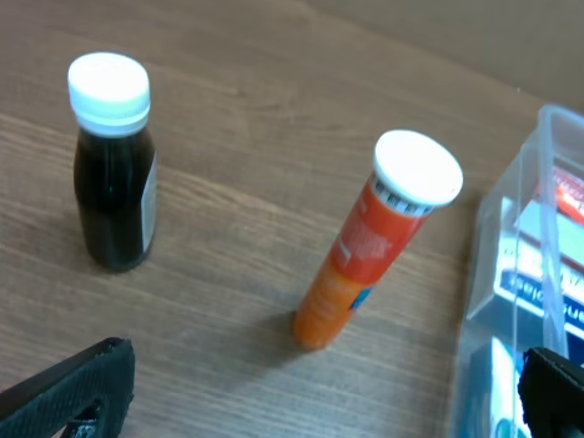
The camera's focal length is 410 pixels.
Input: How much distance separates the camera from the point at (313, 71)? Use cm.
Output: 43.1 centimetres
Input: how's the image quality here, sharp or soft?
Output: It's a bit soft and low-detail, so small print can't be read.
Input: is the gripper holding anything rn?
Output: No, nothing is between the black fingers.
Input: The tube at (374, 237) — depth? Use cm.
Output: 15.2 centimetres
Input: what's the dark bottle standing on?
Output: It's standing on a brown wood-grain surface.
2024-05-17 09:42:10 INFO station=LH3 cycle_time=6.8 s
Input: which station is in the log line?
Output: LH3
